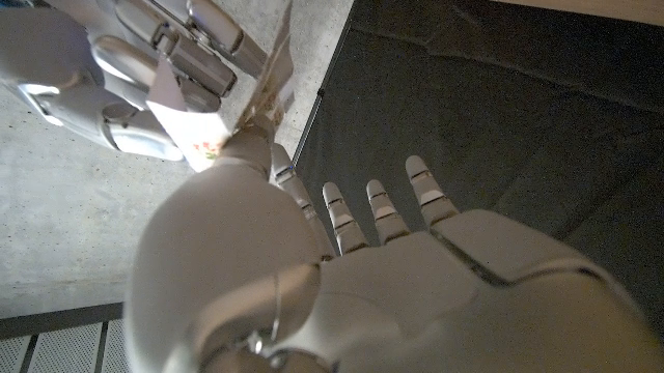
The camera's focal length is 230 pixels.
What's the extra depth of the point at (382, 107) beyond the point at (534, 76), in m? 0.232 m.
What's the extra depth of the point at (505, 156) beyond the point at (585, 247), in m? 0.078 m.
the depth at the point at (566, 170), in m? The point at (566, 170) sits about 0.335 m away.
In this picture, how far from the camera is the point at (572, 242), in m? Roughly 0.322 m from the viewpoint.
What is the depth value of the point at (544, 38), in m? Roughly 0.375 m.
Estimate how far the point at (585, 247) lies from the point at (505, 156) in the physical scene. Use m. Approximately 0.154 m.
